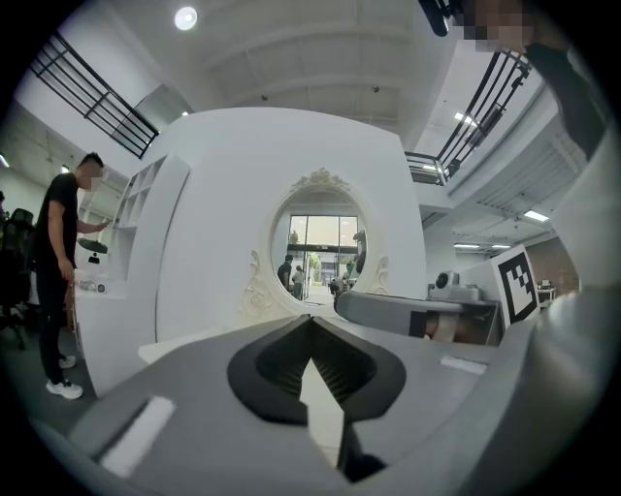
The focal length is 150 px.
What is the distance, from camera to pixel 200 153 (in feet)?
3.434

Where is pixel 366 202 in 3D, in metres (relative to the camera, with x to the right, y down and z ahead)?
(0.266, -0.208, 0.650)

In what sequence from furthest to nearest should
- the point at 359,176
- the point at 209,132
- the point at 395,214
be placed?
1. the point at 209,132
2. the point at 359,176
3. the point at 395,214

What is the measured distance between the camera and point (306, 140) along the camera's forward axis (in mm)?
860

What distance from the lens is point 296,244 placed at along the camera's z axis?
75.4 cm

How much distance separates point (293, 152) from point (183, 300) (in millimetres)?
1183

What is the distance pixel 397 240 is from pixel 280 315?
621 mm

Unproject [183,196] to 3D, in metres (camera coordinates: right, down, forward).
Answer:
(-1.020, -0.413, 0.935)

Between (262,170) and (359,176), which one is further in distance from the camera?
(262,170)

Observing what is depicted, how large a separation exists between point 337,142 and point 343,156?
0.137 m

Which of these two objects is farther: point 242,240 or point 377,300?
point 242,240

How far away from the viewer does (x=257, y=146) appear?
0.920 metres

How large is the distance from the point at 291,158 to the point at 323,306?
0.867 metres

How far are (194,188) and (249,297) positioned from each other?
984mm

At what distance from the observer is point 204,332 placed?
53.7 cm

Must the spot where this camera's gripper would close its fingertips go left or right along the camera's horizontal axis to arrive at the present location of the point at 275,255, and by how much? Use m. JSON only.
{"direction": "left", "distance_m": 0.178}

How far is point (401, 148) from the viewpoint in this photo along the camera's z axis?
2.497ft

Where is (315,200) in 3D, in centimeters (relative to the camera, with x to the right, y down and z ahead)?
(3.2, -25.0, 75.4)

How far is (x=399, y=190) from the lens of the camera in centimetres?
68.8

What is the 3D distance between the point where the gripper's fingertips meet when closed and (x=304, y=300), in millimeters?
568

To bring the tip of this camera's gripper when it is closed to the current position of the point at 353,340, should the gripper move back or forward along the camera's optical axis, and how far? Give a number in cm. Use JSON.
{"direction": "back", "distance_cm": 3.9}

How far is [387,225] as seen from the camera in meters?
0.631

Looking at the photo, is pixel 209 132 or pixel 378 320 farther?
pixel 209 132

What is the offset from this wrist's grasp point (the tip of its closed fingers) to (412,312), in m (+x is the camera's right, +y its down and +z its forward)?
(0.065, -0.007, -0.024)

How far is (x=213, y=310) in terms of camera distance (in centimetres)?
68.5

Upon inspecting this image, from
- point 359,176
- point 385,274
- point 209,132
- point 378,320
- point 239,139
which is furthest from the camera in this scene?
point 209,132

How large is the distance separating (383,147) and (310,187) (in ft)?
1.892
